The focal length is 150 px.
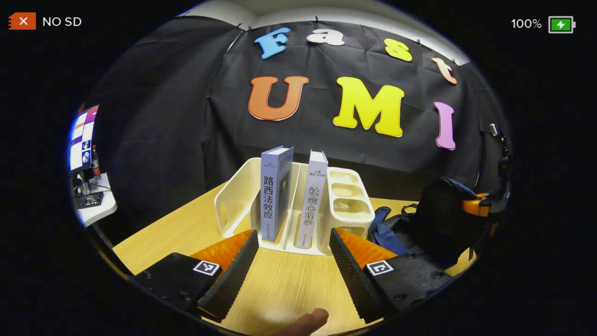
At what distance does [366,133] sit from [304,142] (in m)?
0.290

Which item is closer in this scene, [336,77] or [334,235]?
[334,235]

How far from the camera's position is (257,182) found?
0.465 metres

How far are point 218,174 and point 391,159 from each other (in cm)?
91.6

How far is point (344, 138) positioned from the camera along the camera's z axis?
622 mm

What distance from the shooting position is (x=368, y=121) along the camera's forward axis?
58.0cm

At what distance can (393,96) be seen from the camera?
20.40 inches

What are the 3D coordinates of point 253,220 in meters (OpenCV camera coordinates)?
(-0.095, 0.123, 0.290)

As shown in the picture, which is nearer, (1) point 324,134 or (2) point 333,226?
(2) point 333,226

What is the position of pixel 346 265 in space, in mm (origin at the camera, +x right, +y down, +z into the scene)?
(36, 81, 85)

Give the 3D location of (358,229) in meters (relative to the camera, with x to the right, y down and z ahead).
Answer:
(0.120, 0.133, 0.253)

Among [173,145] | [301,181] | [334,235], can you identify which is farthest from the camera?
[173,145]

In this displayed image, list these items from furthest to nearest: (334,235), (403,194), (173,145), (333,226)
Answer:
(403,194), (173,145), (333,226), (334,235)

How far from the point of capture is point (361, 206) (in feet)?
0.970

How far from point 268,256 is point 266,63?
3.096 feet

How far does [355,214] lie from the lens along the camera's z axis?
27.9 cm

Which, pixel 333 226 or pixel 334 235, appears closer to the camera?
pixel 334 235

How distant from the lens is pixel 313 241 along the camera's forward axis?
1.038ft

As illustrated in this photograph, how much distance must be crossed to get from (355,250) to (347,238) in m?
0.025

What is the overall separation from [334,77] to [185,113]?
0.782 meters

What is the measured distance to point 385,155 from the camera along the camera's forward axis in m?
0.598

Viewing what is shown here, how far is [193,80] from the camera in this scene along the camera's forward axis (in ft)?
1.639

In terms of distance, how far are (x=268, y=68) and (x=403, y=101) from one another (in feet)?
2.372
